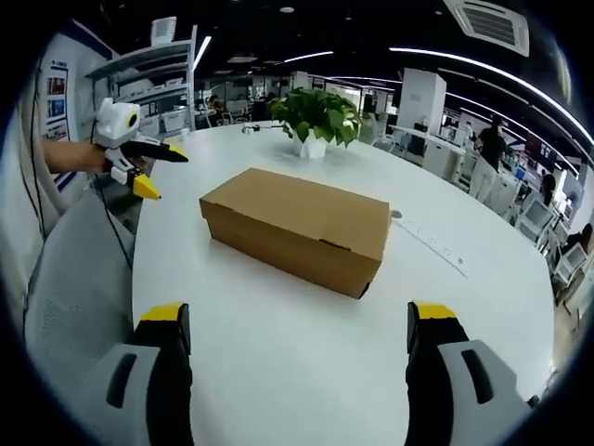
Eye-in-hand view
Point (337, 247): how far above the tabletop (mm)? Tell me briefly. Relative to the tabletop, the height of point (337, 247) is 92 mm.
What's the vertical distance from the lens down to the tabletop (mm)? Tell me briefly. The camera is 250 mm above the tabletop.
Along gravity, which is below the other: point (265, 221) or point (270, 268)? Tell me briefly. The one that's lower is point (270, 268).
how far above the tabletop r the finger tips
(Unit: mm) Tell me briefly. The tool tip's height over the tabletop is 131 mm.
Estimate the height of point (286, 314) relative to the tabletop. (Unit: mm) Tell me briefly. Relative to the tabletop, the height of point (286, 314) is 0 mm.
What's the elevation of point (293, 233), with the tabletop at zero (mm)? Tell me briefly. Measured up from the tabletop, point (293, 233) is at 90 mm.
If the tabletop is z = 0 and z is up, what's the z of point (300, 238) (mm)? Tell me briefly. Measured up from the tabletop, point (300, 238) is at 86 mm.
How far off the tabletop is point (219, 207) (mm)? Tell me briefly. Relative to the tabletop, the height of point (219, 207) is 88 mm.
